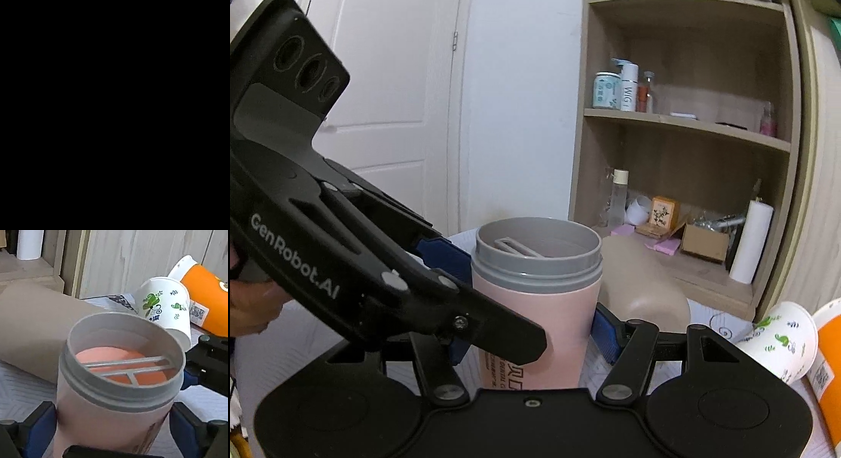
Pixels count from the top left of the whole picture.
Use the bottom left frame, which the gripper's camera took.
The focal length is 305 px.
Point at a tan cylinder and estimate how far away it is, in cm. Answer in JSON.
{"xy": [34, 326], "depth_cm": 23.1}
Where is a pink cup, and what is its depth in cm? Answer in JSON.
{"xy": [107, 423], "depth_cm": 12.7}
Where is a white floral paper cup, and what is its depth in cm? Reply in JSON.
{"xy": [164, 309], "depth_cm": 31.3}
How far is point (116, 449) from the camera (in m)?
0.136
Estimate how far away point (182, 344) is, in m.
0.309
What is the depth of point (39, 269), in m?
0.649
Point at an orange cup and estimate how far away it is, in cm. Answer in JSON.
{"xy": [221, 306], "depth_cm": 37.0}
